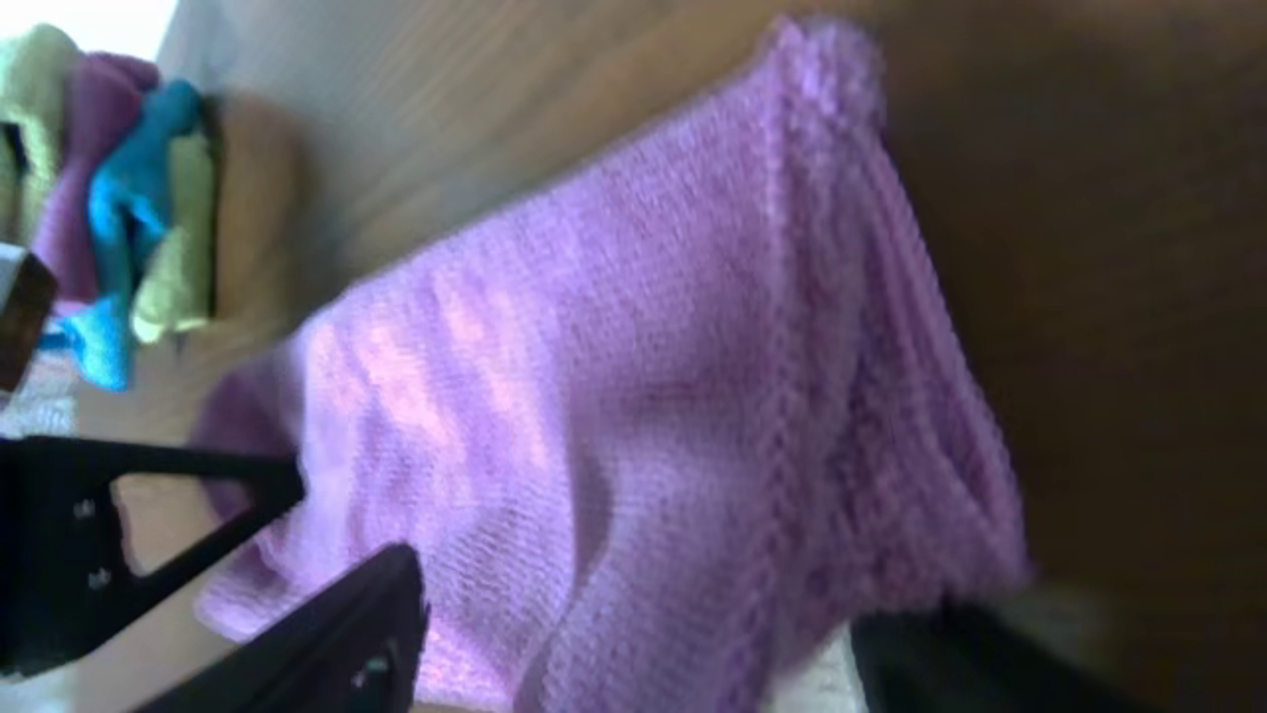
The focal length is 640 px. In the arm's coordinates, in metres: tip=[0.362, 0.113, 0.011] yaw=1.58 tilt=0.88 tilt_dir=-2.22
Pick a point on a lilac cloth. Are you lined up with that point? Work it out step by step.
Lilac cloth: pixel (636, 403)
Spot straight below the gripper: (722, 560)
Offset right in the picture ≈ -0.017 m
Offset up in the picture ≈ 0.027 m
Picture right, in the arm's axes = (cos(yaw), sin(yaw)) = (cos(1.58), sin(1.58)) = (-0.009, 1.000)
Picture up, in the arm's axes = (-sin(yaw), cos(yaw)) = (-1.000, -0.009)
Move = offset right × picture right + offset up × picture up = -0.017 × (-0.009, 1.000) + 0.027 × (-1.000, -0.009) = (-0.027, -0.017) m
Goal = tip + move = (0.362, 0.113) + (-0.027, -0.017) = (0.335, 0.096) m
Length of the move = √((-0.027)² + (-0.017)²) = 0.032 m
Lined up (within 0.02 m)? 0.032 ≥ 0.02, so no
